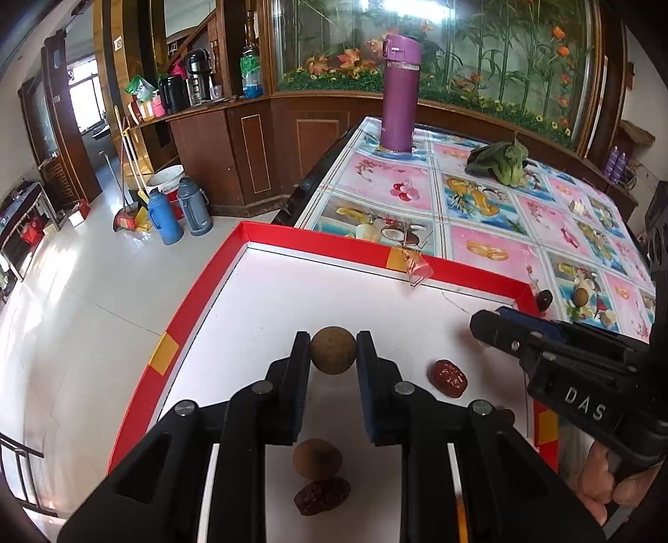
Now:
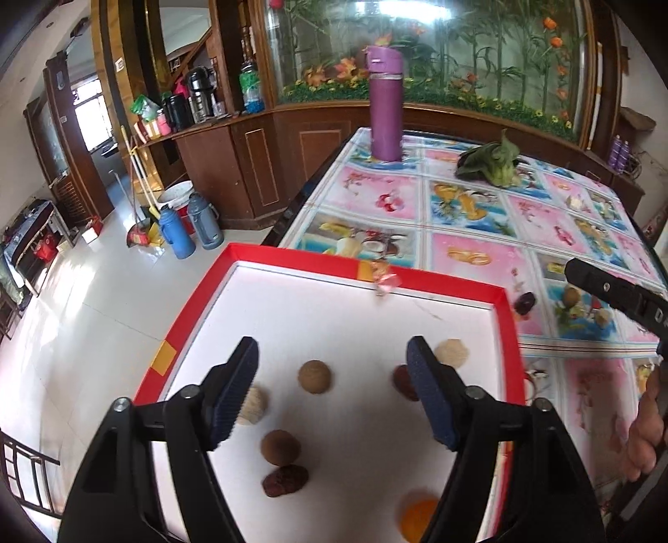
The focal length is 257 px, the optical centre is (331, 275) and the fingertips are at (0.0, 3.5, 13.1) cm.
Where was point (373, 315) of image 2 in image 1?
[403, 306]
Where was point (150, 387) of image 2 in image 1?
[149, 389]
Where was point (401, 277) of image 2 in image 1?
[432, 267]
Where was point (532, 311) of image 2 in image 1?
[548, 309]
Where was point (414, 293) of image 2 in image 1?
[442, 284]
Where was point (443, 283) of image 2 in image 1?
[472, 276]
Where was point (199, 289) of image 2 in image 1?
[205, 273]
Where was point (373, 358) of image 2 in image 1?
[407, 352]
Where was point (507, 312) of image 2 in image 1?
[532, 307]
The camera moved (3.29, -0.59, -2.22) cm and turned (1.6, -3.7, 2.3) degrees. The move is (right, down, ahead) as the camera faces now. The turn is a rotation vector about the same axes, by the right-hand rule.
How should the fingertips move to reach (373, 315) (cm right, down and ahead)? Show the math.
Match in image 1: (403, 306)
Lens distortion: small
With the camera's turn undone = (403, 306) rotated by (-1.6, 3.7, -2.3) degrees = (423, 311)
Shift in x = 423 − 373 = 50 px
Pixels from centre = 423 − 331 = 92 px
Depth = (focal length × move right − pixels from centre × move ahead) / shift = (257 × 3.29 − 92 × (-2.22)) / 50 = (845.53 − (-204.24)) / 50 = 1049.77 / 50 = 21.0 cm
Right of the camera = (x − centre x) × depth / focal length = (373 − 331) × 21.0 / 257 = 3.4 cm
Down from the camera = (y − centre y) × depth / focal length = (315 − 275) × 21.0 / 257 = 3.3 cm
Offset = (right, down, depth) − fingertips = (3.4, 3.3, 21.0) − (0.0, 3.5, 13.1) = (3.4, -0.2, 7.9) cm
Between the fingers? no
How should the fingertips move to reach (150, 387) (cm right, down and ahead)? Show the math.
Match in image 1: (149, 389)
Lens distortion: too large to triangulate
Estimated depth ≈ 14.1 cm
Right of the camera ≈ -13.3 cm
Down from the camera ≈ 8.3 cm
Offset = (right, down, depth) − fingertips = (-13.3, 8.3, 14.1) − (0.0, 3.5, 13.1) = (-13.3, 4.8, 1.0) cm
Between the fingers? no
